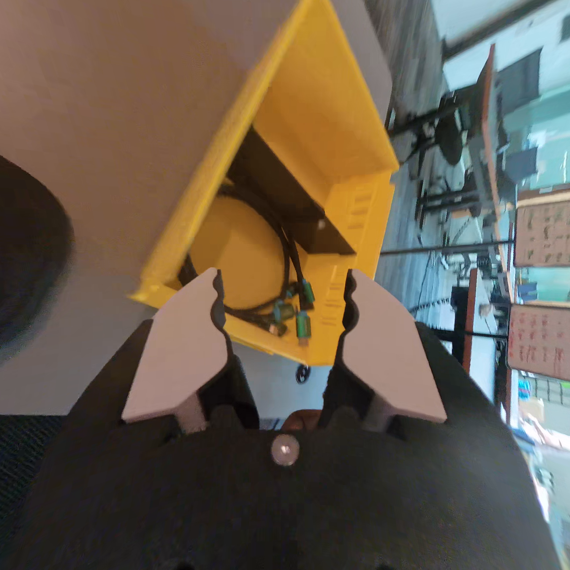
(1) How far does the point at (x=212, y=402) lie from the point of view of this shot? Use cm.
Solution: 6.9 centimeters
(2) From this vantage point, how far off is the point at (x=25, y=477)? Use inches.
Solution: 7.6 inches
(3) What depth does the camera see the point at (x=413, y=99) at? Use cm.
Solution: 273.3 centimeters
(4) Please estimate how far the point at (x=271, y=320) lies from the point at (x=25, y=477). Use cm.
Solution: 24.0 centimeters
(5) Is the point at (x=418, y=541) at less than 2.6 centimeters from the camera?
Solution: No
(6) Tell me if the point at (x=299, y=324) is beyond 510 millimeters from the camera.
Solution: No
